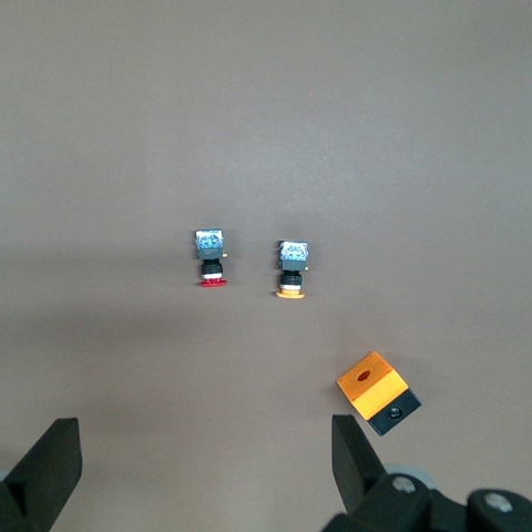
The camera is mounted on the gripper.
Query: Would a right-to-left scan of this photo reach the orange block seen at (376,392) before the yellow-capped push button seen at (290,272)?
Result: yes
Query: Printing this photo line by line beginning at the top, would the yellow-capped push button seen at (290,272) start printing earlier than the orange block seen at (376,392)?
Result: yes
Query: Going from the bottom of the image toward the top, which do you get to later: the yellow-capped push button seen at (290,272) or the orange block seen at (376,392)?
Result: the yellow-capped push button
